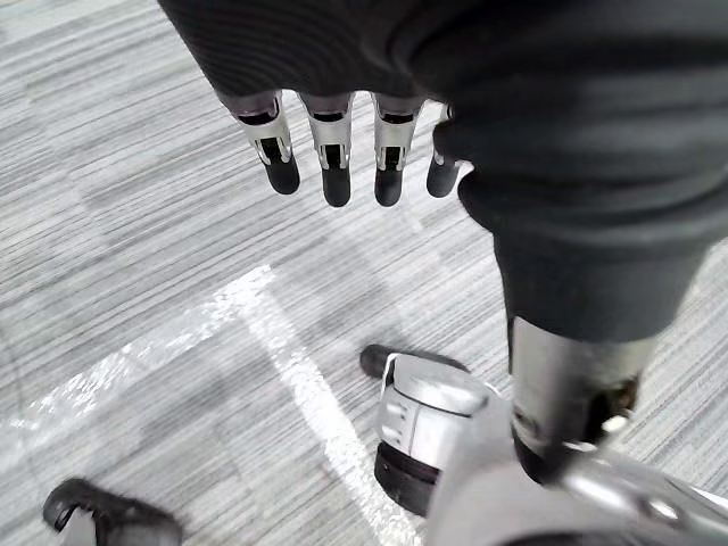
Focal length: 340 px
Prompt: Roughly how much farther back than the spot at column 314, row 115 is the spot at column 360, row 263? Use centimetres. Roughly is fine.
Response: about 43 centimeters

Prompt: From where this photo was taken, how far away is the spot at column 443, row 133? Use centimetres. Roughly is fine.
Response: about 6 centimeters

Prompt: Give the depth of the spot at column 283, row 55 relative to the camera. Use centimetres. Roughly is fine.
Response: about 7 centimeters

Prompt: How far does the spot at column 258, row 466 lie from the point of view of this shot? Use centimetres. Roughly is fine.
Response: about 51 centimeters

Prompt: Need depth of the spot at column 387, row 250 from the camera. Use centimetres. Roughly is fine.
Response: about 57 centimeters

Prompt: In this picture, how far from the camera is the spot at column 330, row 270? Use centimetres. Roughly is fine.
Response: about 55 centimeters

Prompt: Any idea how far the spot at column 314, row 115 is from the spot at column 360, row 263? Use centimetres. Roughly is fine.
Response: about 43 centimeters

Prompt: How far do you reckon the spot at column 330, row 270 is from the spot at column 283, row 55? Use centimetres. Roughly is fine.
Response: about 48 centimeters

